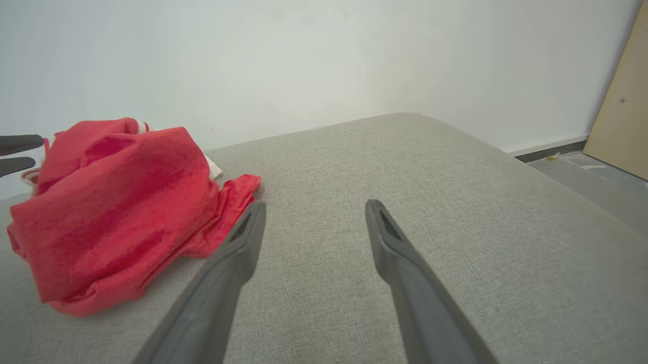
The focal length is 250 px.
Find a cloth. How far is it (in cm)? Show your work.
Location: (129, 209)
Edges: (61, 311), (180, 128)
Size in the image = √((180 − 61)² + (311 − 128)²) = 218 px
Real size ≈ 17.9 cm
Distance = focal length × real size ÷ size in the image = 250 × 17.9 ÷ 218 = 20.5 cm
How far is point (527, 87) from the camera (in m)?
0.72
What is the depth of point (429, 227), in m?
0.24
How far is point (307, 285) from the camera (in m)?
0.21
